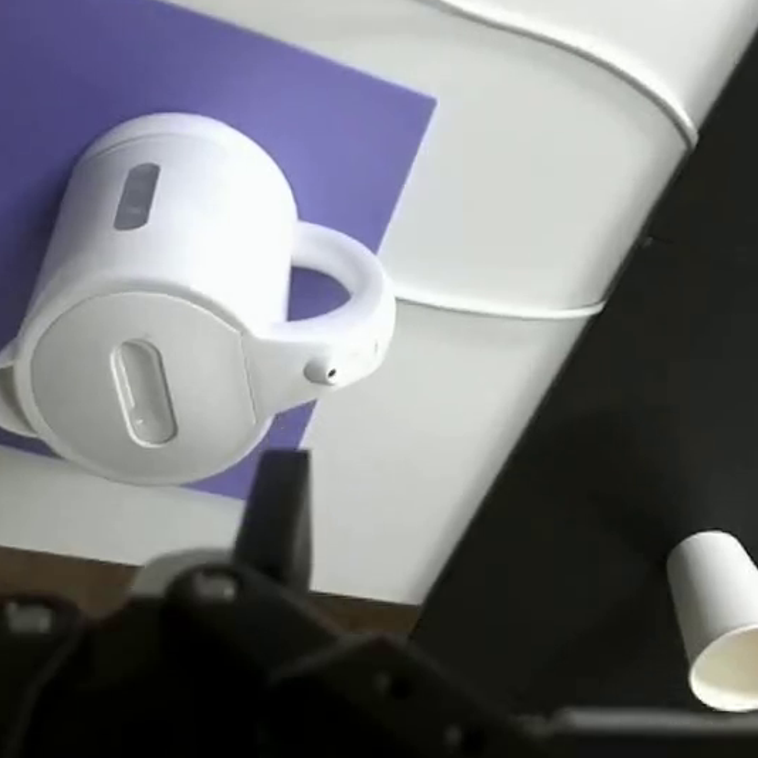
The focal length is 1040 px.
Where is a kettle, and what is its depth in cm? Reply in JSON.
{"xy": [180, 216], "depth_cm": 48.8}
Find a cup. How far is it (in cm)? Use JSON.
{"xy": [721, 611], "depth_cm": 70.8}
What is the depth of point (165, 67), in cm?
57.2
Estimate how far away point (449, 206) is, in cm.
63.2
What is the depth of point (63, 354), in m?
0.464
